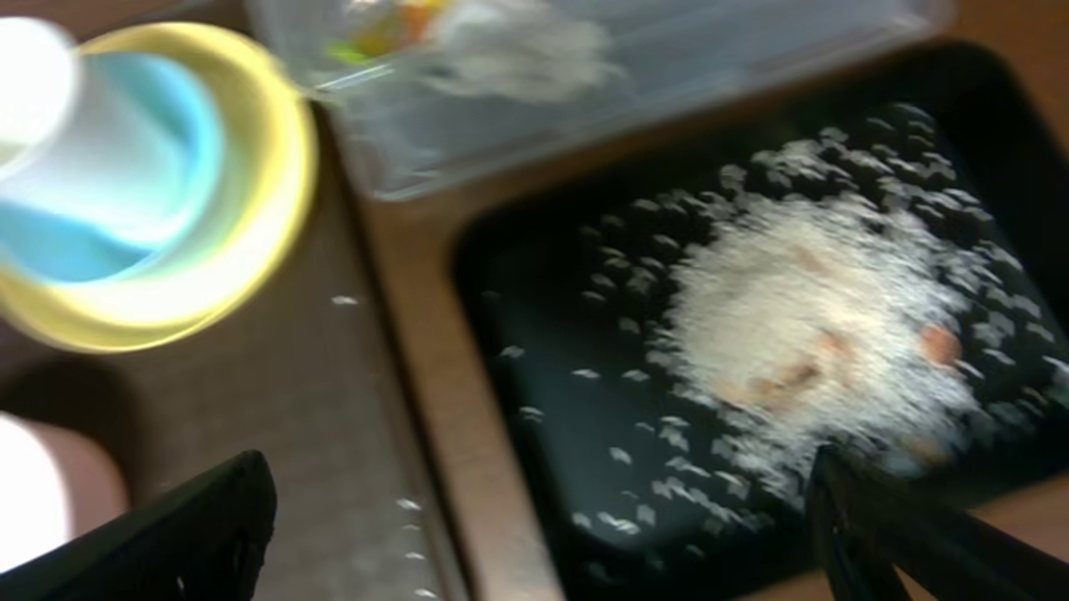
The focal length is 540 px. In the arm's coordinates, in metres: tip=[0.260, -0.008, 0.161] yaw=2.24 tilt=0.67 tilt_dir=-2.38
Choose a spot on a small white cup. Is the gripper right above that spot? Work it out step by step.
Small white cup: pixel (91, 157)
Spot straight below the gripper: (559, 455)
Gap right in the image ≈ -0.194 m
Gap up in the image ≈ 0.123 m
Image right, in the arm's axes = (cos(yaw), sin(yaw)) = (cos(2.24), sin(2.24)) = (-0.620, 0.784)
Image up, in the arm's axes = (-sin(yaw), cos(yaw)) = (-0.784, -0.620)
Move = gap right × image right + gap up × image up = -0.194 × (-0.620, 0.784) + 0.123 × (-0.784, -0.620) = (0.024, -0.228) m
Target = tip + move = (0.260, -0.008) + (0.024, -0.228) = (0.284, -0.236) m
Distance to move = √(0.024² + (-0.228)²) = 0.229 m
Lined up (within 0.02 m)? 0.229 ≥ 0.02, so no
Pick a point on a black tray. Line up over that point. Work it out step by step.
Black tray: pixel (518, 259)
Spot straight below the gripper: (559, 455)
Gap right in the image ≈ -0.020 m
Gap up in the image ≈ 0.097 m
Image right, in the arm's axes = (cos(yaw), sin(yaw)) = (cos(2.24), sin(2.24)) = (-0.620, 0.784)
Image up, in the arm's axes = (-sin(yaw), cos(yaw)) = (-0.784, -0.620)
Move = gap right × image right + gap up × image up = -0.020 × (-0.620, 0.784) + 0.097 × (-0.784, -0.620) = (-0.064, -0.076) m
Target = tip + move = (0.260, -0.008) + (-0.064, -0.076) = (0.196, -0.084) m
Distance to move = √((-0.064)² + (-0.076)²) = 0.099 m
Already lined up (within 0.02 m)? 0.099 ≥ 0.02, so no
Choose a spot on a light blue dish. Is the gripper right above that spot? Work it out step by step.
Light blue dish: pixel (57, 249)
Spot straight below the gripper: (559, 455)
Gap right in the image ≈ -0.240 m
Gap up in the image ≈ 0.096 m
Image right, in the arm's axes = (cos(yaw), sin(yaw)) = (cos(2.24), sin(2.24)) = (-0.620, 0.784)
Image up, in the arm's axes = (-sin(yaw), cos(yaw)) = (-0.784, -0.620)
Move = gap right × image right + gap up × image up = -0.240 × (-0.620, 0.784) + 0.096 × (-0.784, -0.620) = (0.074, -0.248) m
Target = tip + move = (0.260, -0.008) + (0.074, -0.248) = (0.334, -0.256) m
Distance to move = √(0.074² + (-0.248)²) = 0.259 m
Lined up (within 0.02 m)? 0.259 ≥ 0.02, so no
